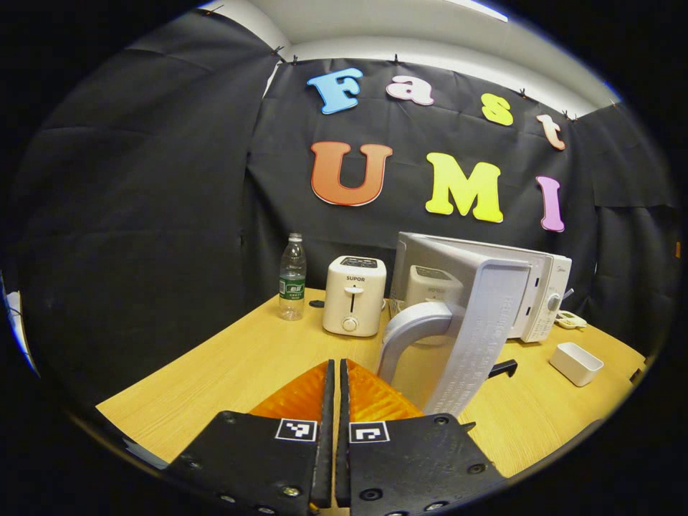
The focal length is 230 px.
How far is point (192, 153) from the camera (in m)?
0.515
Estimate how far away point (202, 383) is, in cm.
22.5
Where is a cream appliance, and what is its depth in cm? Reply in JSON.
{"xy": [498, 284], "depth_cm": 11.5}
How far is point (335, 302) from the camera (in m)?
0.438
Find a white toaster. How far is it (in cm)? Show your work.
Pixel: (355, 284)
Opposite edges: (326, 292), (382, 299)
Apparent size = sqrt((382 - 326)**2 + (299 - 292)**2) = 56 px
Actual size ~ 10.9 cm
Distance from the camera = focal length * actual size / apparent size = 230 * 10.9 / 56 = 44.8 cm
